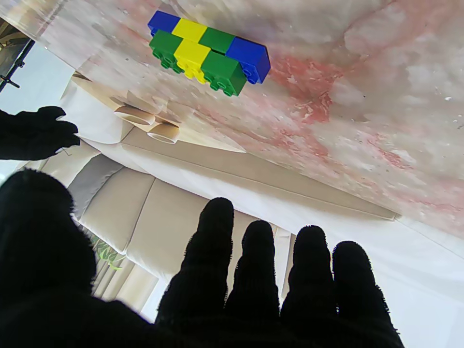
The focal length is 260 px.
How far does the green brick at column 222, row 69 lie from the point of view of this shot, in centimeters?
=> I'd say 23 cm.
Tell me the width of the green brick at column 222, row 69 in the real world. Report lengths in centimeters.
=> About 4 cm, judging by the image.
